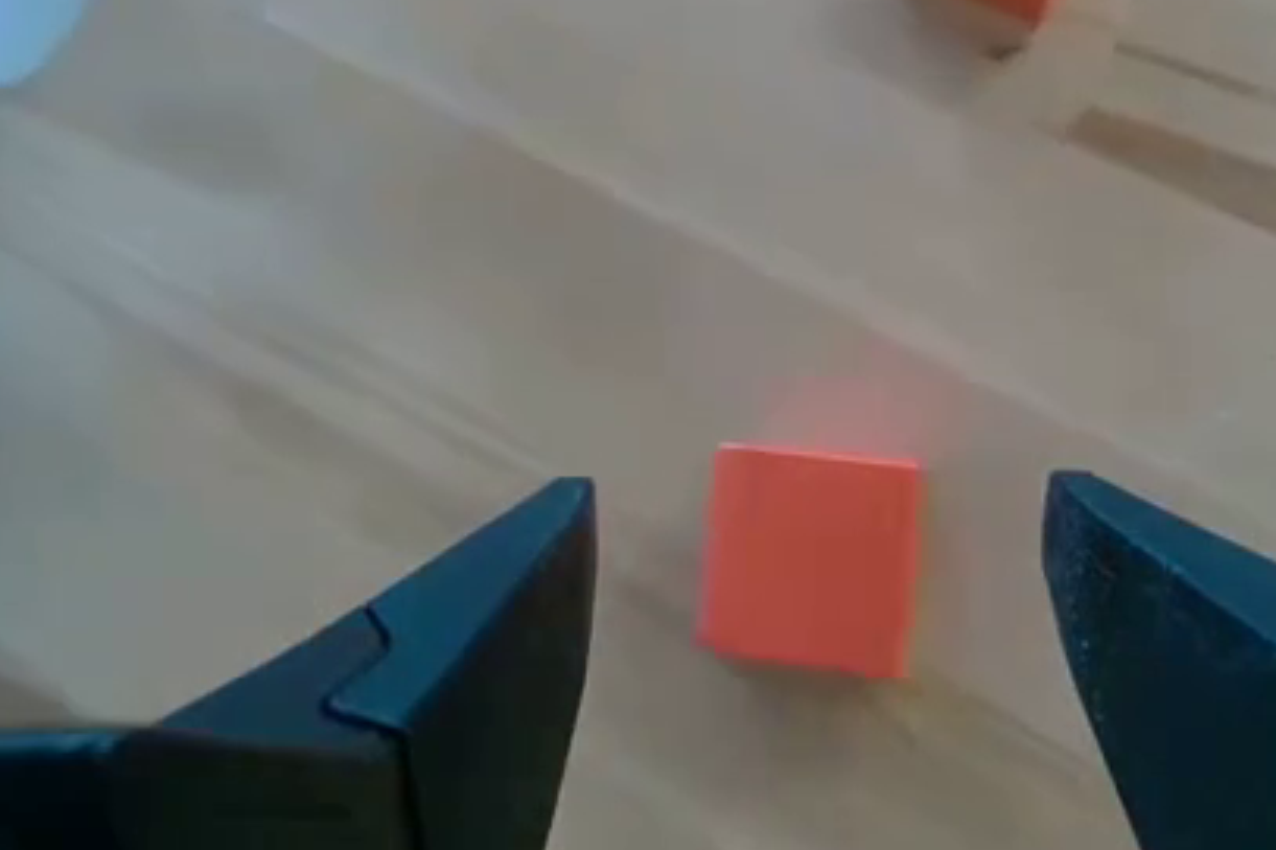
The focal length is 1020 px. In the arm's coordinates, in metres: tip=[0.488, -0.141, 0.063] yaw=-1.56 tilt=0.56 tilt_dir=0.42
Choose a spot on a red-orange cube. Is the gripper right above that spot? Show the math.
Red-orange cube: pixel (813, 556)
Spot straight below the gripper: (870, 509)
Gap right in the picture ≈ -0.008 m
Gap up in the picture ≈ -0.007 m
Picture right, in the arm's axes = (cos(yaw), sin(yaw)) = (cos(-1.56), sin(-1.56)) = (0.011, -1.000)
Picture up, in the arm's axes = (-sin(yaw), cos(yaw)) = (1.000, 0.011)
Move = gap right * picture right + gap up * picture up = -0.008 * (0.011, -1.000) + (-0.007) * (1.000, 0.011) = (-0.007, 0.008) m
Target = tip + move = (0.488, -0.141) + (-0.007, 0.008) = (0.481, -0.133) m
Length of the move = sqrt((-0.007)^2 + 0.008^2) = 0.011 m
Lined up (within 0.02 m)? 0.011 < 0.02, so yes
